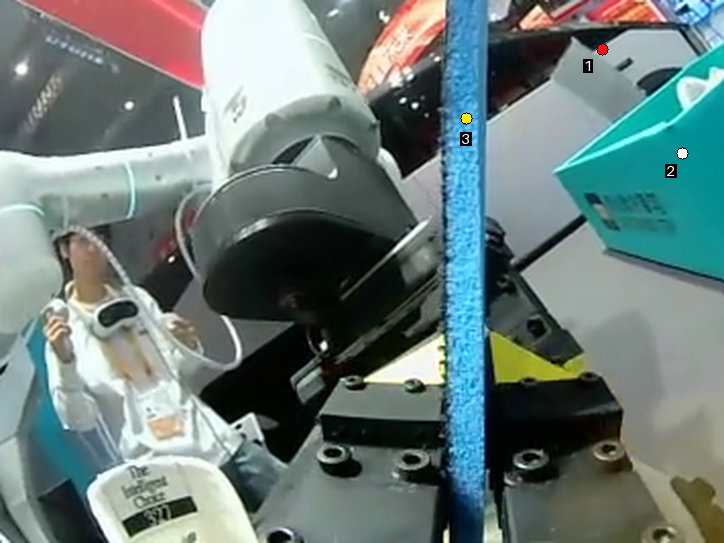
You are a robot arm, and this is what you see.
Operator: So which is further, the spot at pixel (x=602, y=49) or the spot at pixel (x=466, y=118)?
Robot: The spot at pixel (x=602, y=49).
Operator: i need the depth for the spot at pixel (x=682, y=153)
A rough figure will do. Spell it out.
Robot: Two hundred six millimetres.
